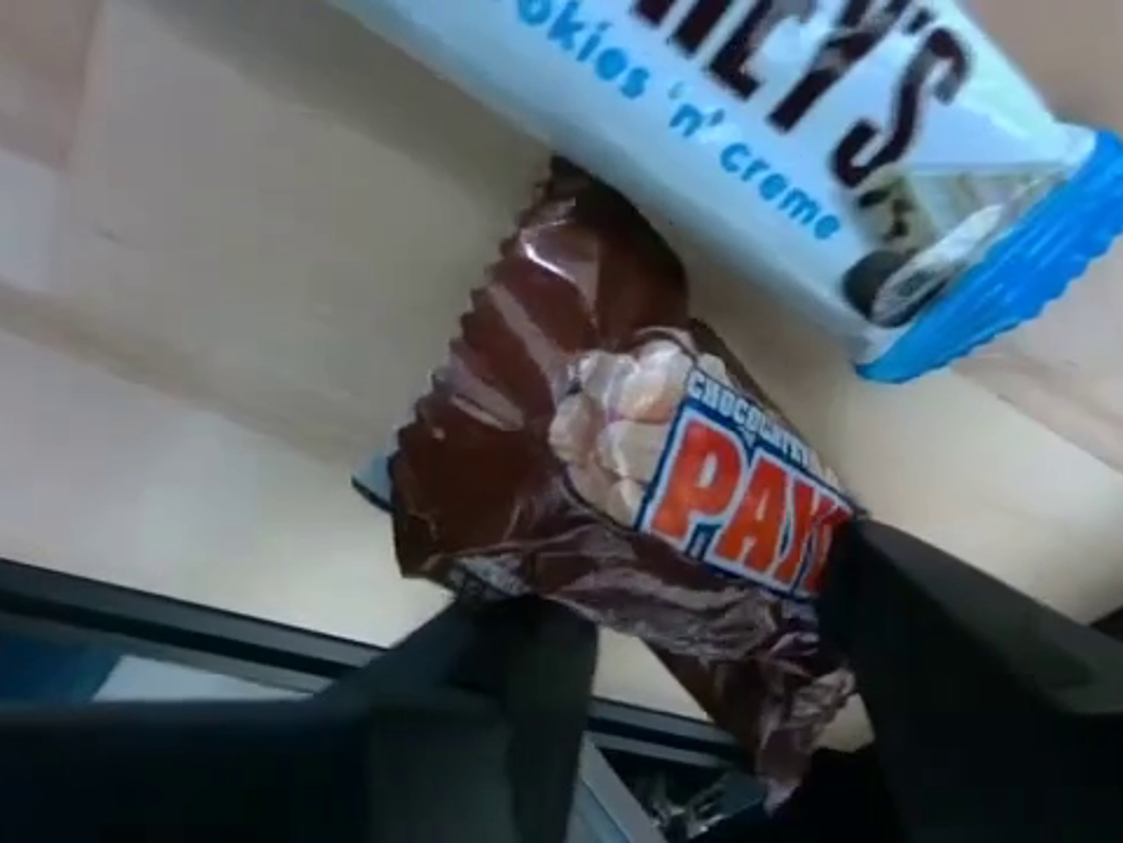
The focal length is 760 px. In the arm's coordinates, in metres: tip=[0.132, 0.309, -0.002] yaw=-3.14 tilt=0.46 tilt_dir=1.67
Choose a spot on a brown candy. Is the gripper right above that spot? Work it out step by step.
Brown candy: at (625, 563)
Going straight down, the gripper lands at: (739, 544)
Gap right in the picture ≈ -0.015 m
Gap up in the picture ≈ 0.024 m (measured parallel to the ground, though from here the point appears below the landing spot)
Picture right, in the arm's axes = (cos(yaw), sin(yaw)) = (cos(-3.14), sin(-3.14)) = (-1.000, -0.002)
Picture up, in the arm's axes = (-sin(yaw), cos(yaw)) = (0.002, -1.000)
Move = gap right * picture right + gap up * picture up = -0.015 * (-1.000, -0.002) + 0.024 * (0.002, -1.000) = (0.015, -0.024) m
Goal = tip + move = (0.132, 0.309) + (0.015, -0.024) = (0.147, 0.285) m
Length of the move = sqrt(0.015^2 + (-0.024)^2) = 0.028 m
Lined up (within 0.02 m)? 0.028 >= 0.02, so no
